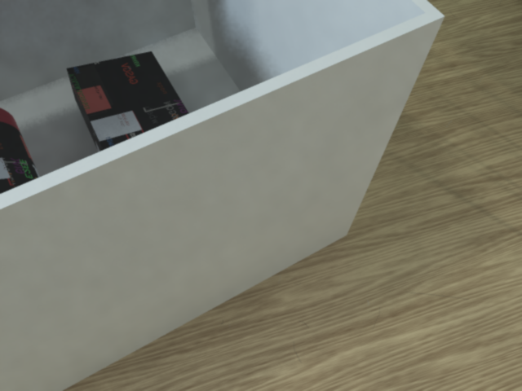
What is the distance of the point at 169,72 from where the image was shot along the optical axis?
1.443 feet

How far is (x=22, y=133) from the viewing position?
0.41 metres

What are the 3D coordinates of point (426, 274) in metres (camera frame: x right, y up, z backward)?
(0.135, -0.065, -0.337)

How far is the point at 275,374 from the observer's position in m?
0.30

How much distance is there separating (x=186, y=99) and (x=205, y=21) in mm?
84

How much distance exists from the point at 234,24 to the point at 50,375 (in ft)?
0.98

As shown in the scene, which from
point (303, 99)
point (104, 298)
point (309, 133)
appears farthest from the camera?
point (104, 298)

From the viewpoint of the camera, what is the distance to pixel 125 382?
0.30 m

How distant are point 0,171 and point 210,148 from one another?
0.618 feet

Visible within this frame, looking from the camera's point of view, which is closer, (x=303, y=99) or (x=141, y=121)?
(x=303, y=99)

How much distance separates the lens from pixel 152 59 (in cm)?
39.7

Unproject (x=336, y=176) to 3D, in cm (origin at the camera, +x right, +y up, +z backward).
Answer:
(4.3, 1.1, -23.5)

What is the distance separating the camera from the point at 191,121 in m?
0.14

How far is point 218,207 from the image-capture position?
0.19 m

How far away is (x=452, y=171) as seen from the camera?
383mm

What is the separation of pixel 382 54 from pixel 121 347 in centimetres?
25.1

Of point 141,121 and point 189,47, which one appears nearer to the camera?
point 141,121

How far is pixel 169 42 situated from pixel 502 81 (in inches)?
14.15

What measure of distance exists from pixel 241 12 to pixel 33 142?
0.23m

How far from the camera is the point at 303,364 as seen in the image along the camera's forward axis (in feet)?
1.00

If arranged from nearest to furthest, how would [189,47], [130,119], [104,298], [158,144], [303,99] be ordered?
[158,144] < [303,99] < [104,298] < [130,119] < [189,47]

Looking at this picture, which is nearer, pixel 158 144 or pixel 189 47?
pixel 158 144

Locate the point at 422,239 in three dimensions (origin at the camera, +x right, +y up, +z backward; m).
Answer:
(0.138, -0.037, -0.352)
